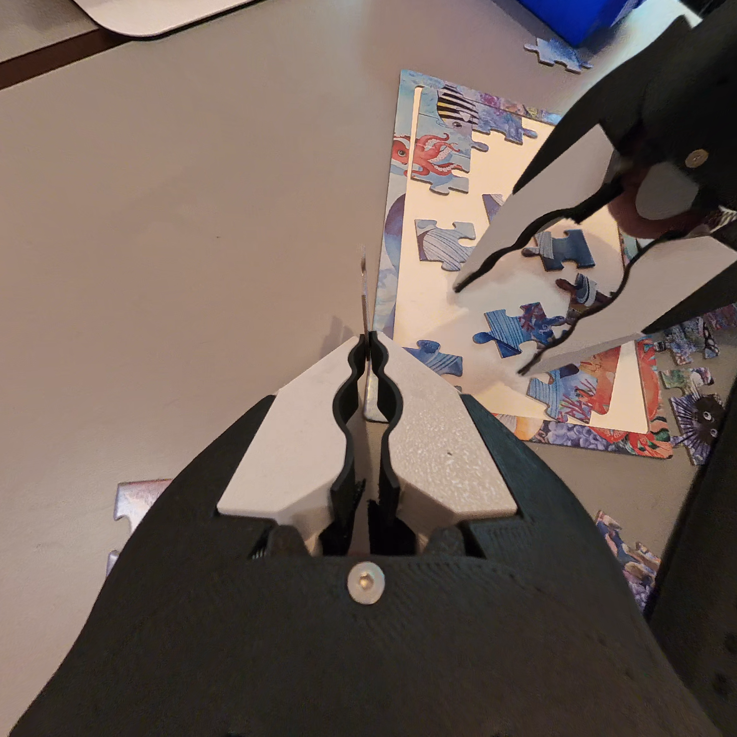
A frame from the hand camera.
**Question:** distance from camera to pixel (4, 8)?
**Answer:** Approximately 209 mm.

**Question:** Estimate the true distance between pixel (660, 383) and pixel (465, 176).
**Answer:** Approximately 216 mm.

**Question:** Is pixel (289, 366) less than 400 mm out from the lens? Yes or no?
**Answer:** Yes.

